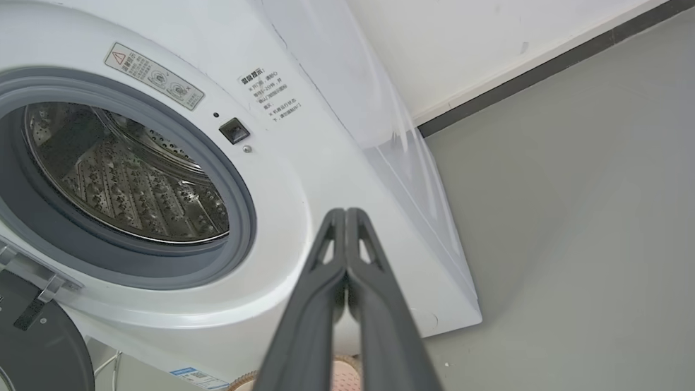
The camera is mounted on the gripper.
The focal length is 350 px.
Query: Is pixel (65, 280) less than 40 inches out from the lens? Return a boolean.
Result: True
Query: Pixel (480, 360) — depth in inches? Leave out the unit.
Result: 21.2
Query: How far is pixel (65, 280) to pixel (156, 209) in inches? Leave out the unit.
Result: 7.3
